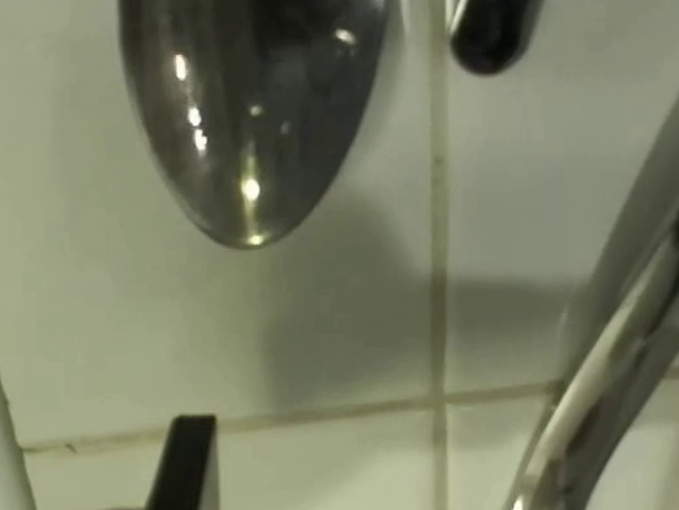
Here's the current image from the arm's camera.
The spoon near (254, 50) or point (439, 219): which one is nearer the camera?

spoon near (254, 50)

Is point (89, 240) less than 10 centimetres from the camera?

no

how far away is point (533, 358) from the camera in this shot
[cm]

18.1

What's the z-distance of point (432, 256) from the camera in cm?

16.9

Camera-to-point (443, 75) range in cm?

15.5

